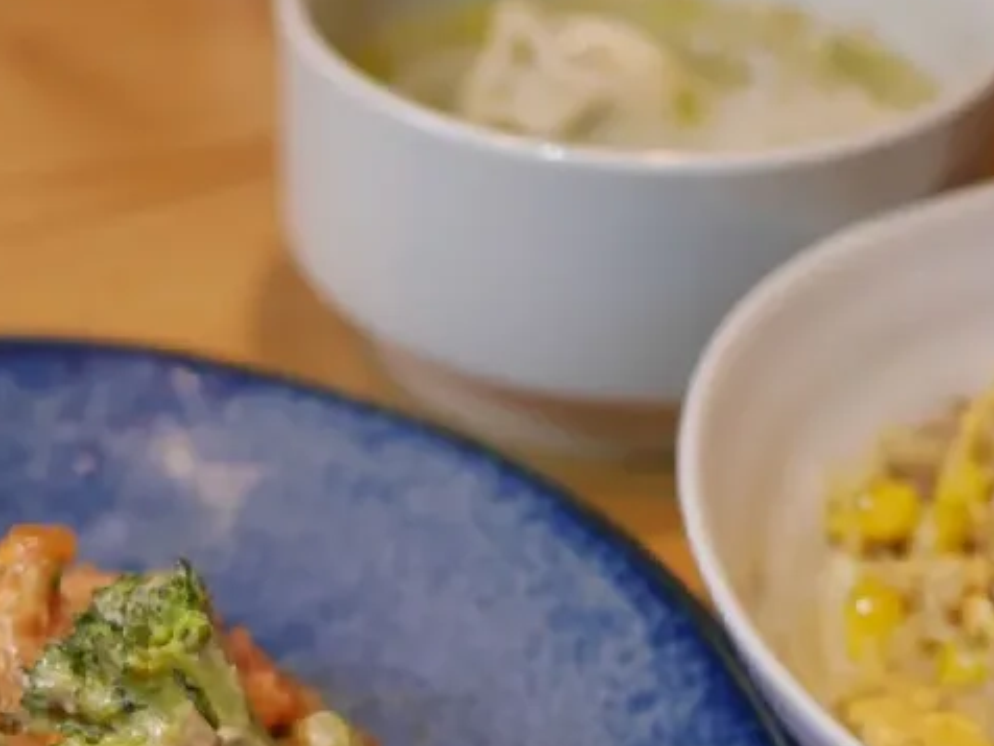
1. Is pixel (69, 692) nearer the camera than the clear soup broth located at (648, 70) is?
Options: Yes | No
Yes
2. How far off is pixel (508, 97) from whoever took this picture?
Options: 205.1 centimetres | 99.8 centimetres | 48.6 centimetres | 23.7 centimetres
48.6 centimetres
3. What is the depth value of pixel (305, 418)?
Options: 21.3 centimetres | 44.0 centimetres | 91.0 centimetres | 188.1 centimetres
44.0 centimetres
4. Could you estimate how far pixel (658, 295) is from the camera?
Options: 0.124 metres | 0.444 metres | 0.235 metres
0.444 metres
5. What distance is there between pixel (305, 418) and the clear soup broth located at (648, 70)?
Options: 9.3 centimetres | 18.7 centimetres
9.3 centimetres
